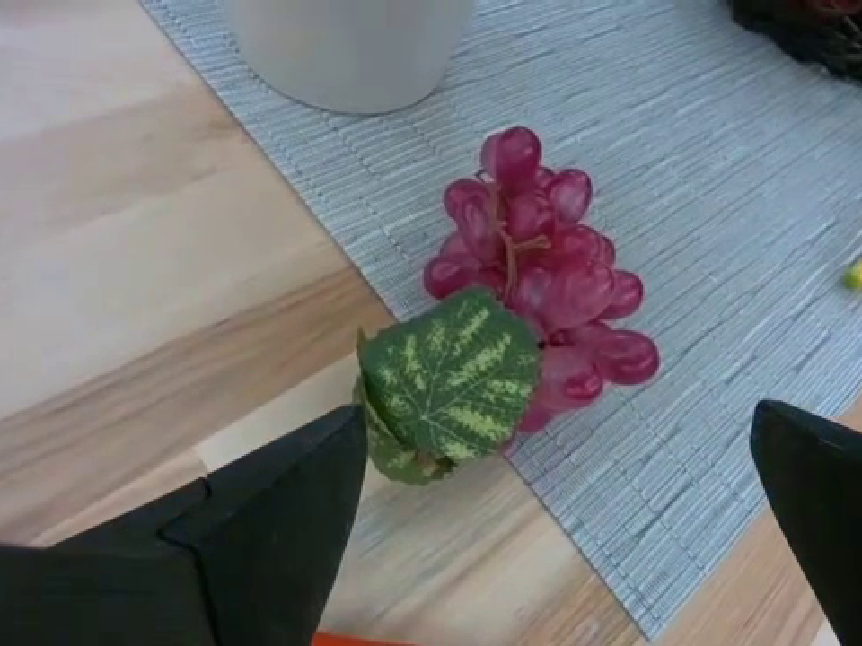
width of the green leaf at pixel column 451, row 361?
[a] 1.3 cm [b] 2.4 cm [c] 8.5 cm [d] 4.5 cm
[d]
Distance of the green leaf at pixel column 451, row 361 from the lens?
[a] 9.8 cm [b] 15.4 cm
[b]
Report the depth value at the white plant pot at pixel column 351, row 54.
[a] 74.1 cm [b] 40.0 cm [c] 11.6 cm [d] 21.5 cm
[d]
